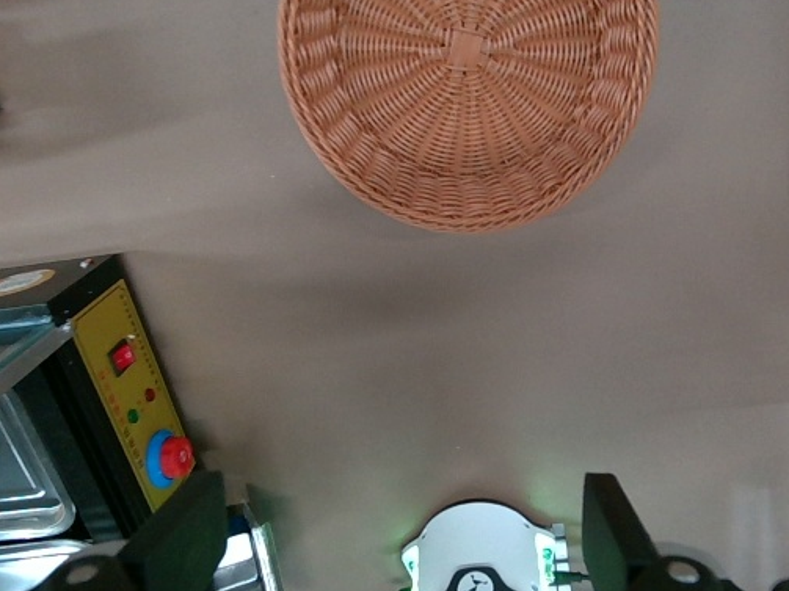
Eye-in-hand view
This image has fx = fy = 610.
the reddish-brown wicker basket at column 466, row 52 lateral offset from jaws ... Right 2.4 cm
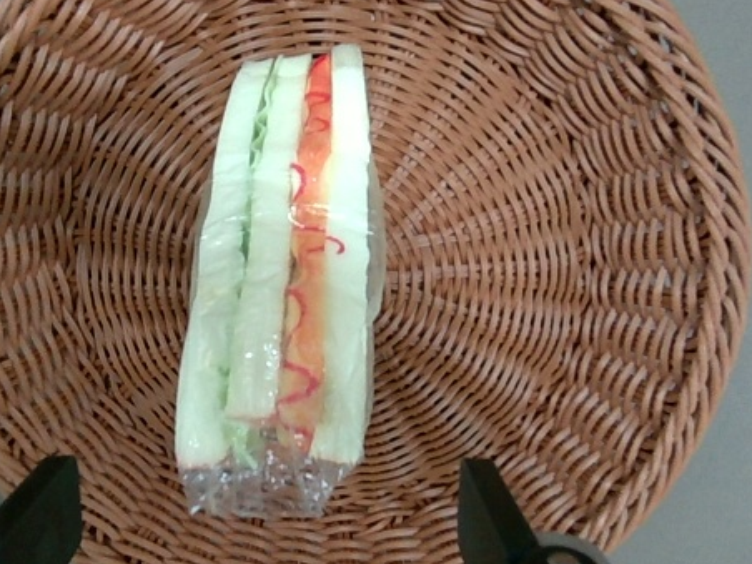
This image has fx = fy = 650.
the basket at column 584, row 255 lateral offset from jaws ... Right 12.1 cm
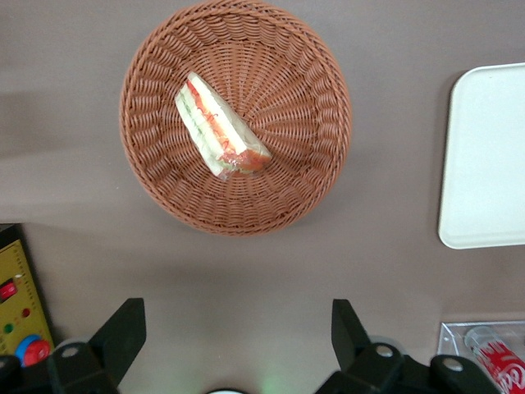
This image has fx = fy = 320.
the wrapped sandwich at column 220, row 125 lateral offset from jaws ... Left 3.6 cm
